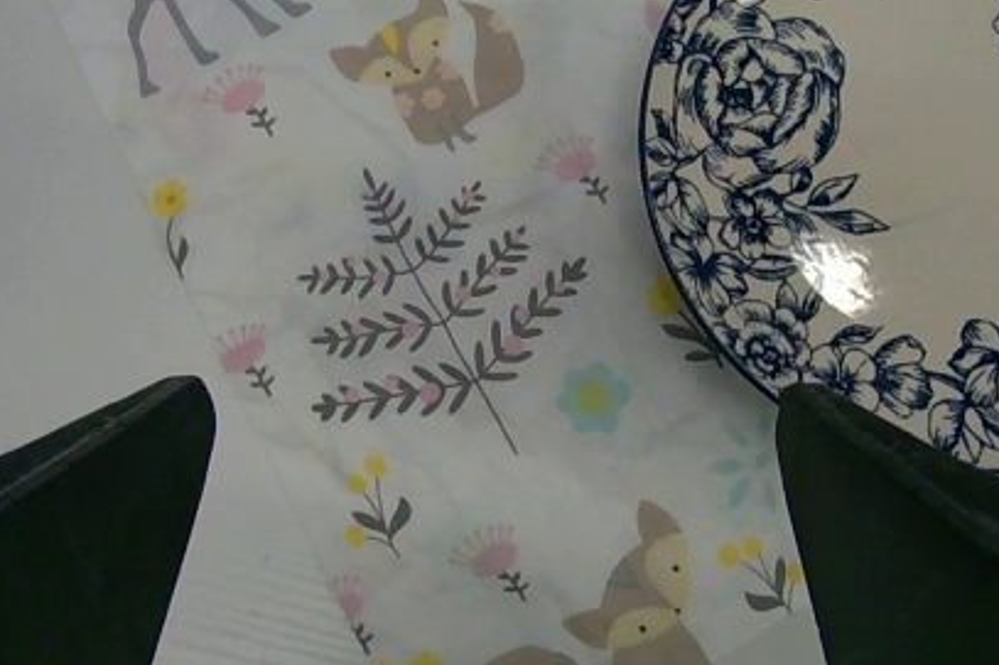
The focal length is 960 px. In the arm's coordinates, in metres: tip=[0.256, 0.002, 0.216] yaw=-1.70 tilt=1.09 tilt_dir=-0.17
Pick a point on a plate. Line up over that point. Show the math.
Plate: at (958, 104)
Spot straight below the gripper: (475, 448)
Gap right in the image ≈ 0.171 m
Gap up in the image ≈ 0.121 m
Image right, in the arm's axes = (cos(yaw), sin(yaw)) = (cos(-1.70), sin(-1.70)) = (-0.129, -0.992)
Image up, in the arm's axes = (-sin(yaw), cos(yaw)) = (0.992, -0.129)
Move = gap right × image right + gap up × image up = 0.171 × (-0.129, -0.992) + 0.121 × (0.992, -0.129) = (0.098, -0.185) m
Target = tip + move = (0.256, 0.002) + (0.098, -0.185) = (0.354, -0.183) m
Distance to move = √(0.098² + (-0.185)²) = 0.209 m
Lined up to begin with (within 0.02 m)? 0.209 ≥ 0.02, so no
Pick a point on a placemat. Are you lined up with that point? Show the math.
Placemat: at (418, 251)
Spot straight below the gripper: (475, 448)
Gap right in the image ≈ -0.021 m
Gap up in the image ≈ 0.072 m
Image right, in the arm's axes = (cos(yaw), sin(yaw)) = (cos(-1.70), sin(-1.70)) = (-0.129, -0.992)
Image up, in the arm's axes = (-sin(yaw), cos(yaw)) = (0.992, -0.129)
Move = gap right × image right + gap up × image up = -0.021 × (-0.129, -0.992) + 0.072 × (0.992, -0.129) = (0.074, 0.012) m
Target = tip + move = (0.256, 0.002) + (0.074, 0.012) = (0.330, 0.014) m
Distance to move = √(0.074² + 0.012²) = 0.075 m
Lined up (within 0.02 m)? 0.075 ≥ 0.02, so no
